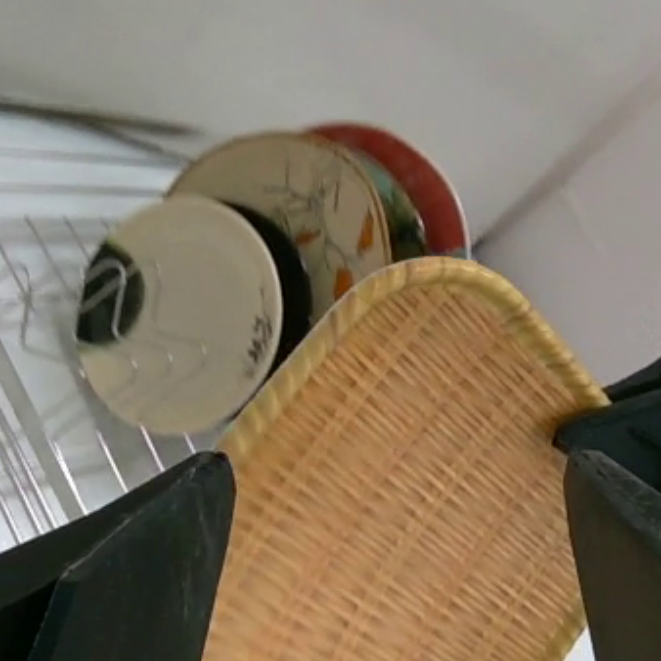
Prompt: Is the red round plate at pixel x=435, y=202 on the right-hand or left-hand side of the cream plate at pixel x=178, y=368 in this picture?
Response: right

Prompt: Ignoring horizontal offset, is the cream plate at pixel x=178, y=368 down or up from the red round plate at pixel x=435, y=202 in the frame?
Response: down

